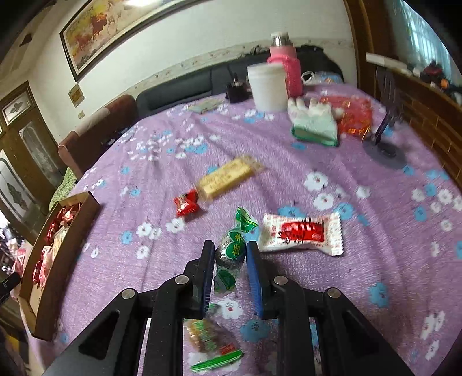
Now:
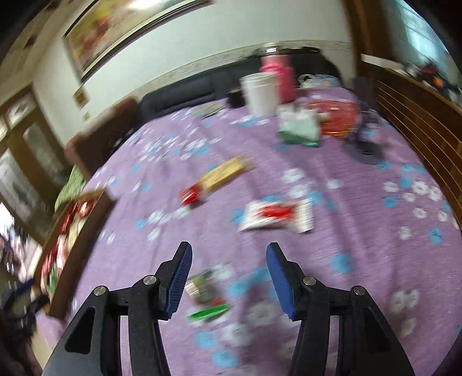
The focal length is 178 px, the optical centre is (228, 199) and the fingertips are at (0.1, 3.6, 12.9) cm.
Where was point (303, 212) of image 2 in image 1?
[333, 230]
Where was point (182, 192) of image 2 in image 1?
[177, 200]
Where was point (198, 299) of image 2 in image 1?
[202, 348]
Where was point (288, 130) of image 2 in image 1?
[303, 126]
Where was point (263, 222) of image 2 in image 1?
[286, 244]
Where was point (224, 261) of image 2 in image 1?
[234, 294]
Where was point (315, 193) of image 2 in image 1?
[344, 205]
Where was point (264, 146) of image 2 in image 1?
[275, 144]
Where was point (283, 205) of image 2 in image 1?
[308, 221]
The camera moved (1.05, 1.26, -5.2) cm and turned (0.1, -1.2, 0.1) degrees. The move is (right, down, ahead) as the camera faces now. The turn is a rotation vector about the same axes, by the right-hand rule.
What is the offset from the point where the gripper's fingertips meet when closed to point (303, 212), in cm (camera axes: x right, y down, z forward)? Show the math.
Same point in image 1: (333, 230)
Lens distortion: too large to triangulate
Depth by eye ~ 18.2 cm
Right of the camera ~ 8.2 cm
Down from the camera ~ 1.4 cm
From the fingertips = (right, down, depth) - fingertips = (8.2, 1.4, 18.2) - (0.1, 3.6, 12.9) = (8.1, -2.2, 5.3) cm
Between the fingers? no
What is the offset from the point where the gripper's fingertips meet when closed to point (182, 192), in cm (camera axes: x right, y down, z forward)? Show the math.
Same point in image 1: (177, 200)
Lens distortion: small
With the camera's turn undone = (177, 200) rotated by (-0.1, 1.2, -0.1) degrees = (181, 200)
Disparity in y = 200 - 192 = 8 px, too small to triangulate
Depth by eye ~ 26.6 cm
Right of the camera = (x - centre x) * depth / focal length = (182 - 228) * 26.6 / 178 = -6.9 cm
Down from the camera = (y - centre y) * depth / focal length = (192 - 199) * 26.6 / 178 = -1.0 cm
From the fingertips = (right, down, depth) - fingertips = (-6.9, -1.0, 26.6) - (0.1, 3.6, 12.9) = (-7.0, -4.6, 13.7) cm
Between the fingers? no
